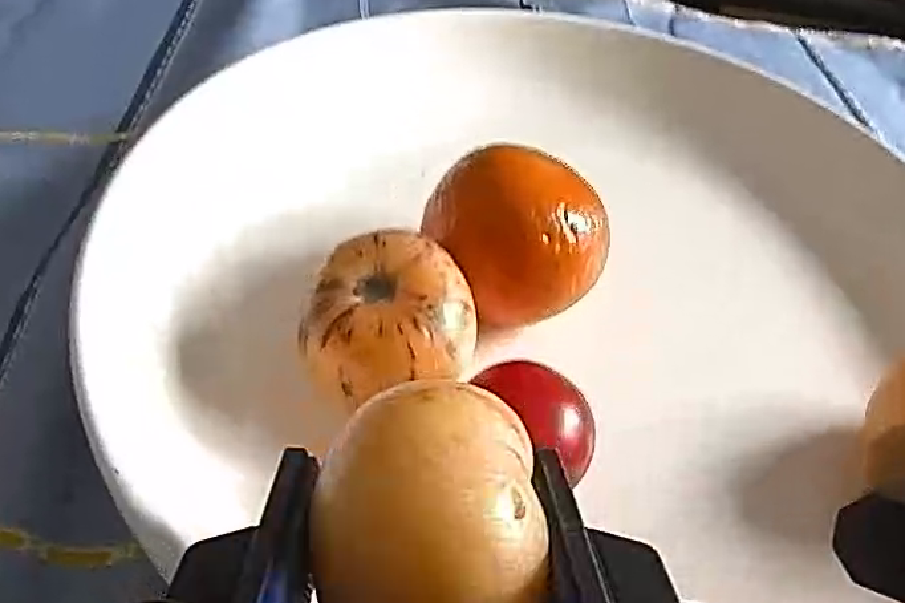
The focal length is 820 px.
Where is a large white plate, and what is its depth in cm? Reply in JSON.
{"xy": [753, 106], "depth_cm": 27.2}
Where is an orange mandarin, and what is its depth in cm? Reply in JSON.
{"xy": [516, 233], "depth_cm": 18.7}
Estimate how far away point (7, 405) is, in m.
0.18
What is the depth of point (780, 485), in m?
0.18
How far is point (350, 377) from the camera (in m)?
0.17
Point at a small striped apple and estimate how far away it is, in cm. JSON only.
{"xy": [388, 312], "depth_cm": 17.0}
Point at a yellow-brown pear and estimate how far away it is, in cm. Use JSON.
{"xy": [430, 538], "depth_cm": 9.1}
